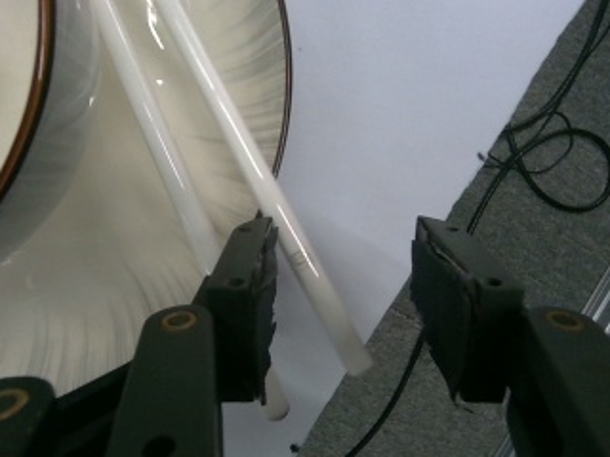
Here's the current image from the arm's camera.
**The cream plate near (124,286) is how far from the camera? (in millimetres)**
about 127mm

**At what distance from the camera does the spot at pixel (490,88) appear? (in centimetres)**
about 15.1cm

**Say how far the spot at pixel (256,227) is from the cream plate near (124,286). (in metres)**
about 0.057m

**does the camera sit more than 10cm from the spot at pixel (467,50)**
yes

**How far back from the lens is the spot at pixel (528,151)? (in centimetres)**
about 83.7cm

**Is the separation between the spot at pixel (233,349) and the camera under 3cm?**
no

